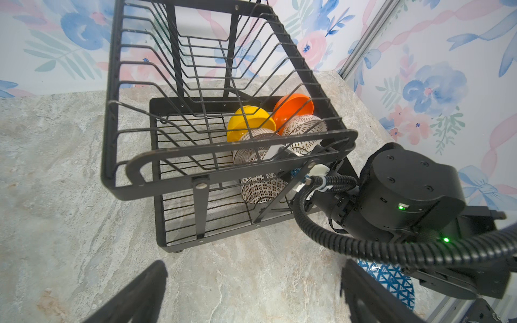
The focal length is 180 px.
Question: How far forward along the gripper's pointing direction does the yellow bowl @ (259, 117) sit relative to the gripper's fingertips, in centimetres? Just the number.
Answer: 30

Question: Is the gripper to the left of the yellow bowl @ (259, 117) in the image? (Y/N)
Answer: Y

